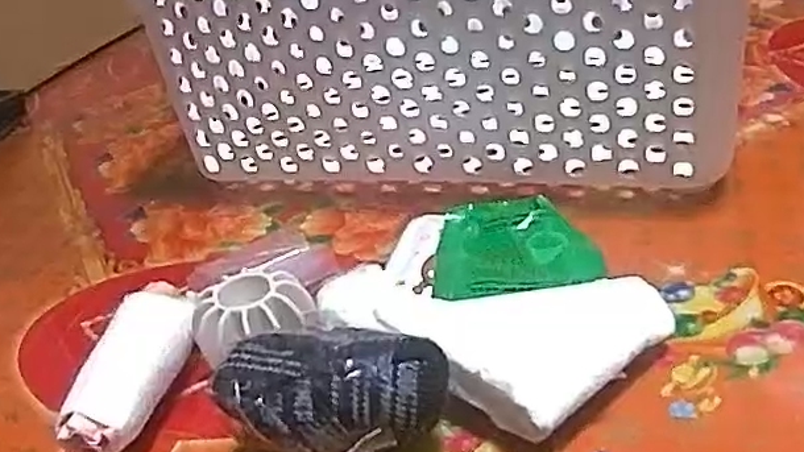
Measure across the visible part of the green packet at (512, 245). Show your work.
True size ≈ 5.9 cm
Edge pixels: (433, 255), (586, 236)
Size in pixels = √((586 − 433)² + (255 − 236)²) = 154 px
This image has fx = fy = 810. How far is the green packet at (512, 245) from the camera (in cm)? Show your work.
Distance from the camera = focal length × true size / size in pixels = 810 × 5.9 / 154 = 31.0 cm
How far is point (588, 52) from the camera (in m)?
0.308
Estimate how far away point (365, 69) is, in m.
0.328
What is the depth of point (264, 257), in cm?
34.9
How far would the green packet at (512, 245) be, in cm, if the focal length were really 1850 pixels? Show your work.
Distance from the camera = focal length × true size / size in pixels = 1850 × 5.9 / 154 = 70.9 cm
